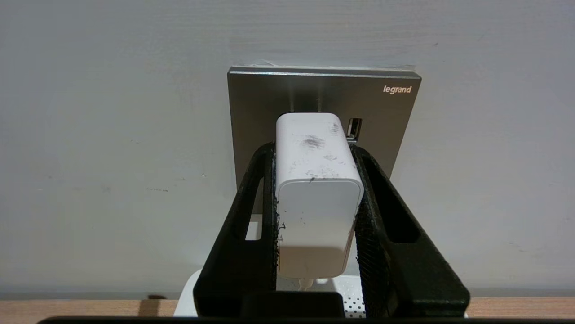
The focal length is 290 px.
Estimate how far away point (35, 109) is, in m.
0.141
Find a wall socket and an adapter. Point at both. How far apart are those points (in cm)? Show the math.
Wall socket: at (251, 103), depth ≈ 13.2 cm
Adapter: at (316, 193), depth ≈ 9.7 cm
Gap in the image plane ≈ 4.5 cm
Depth gap = 13.2 - 9.7 = 3.5 cm
Total distance = √(gap in the image plane² + depth gap²) = √(4.5² + 3.5²) = 5.7 cm
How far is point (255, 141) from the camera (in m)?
0.144
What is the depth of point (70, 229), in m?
0.189
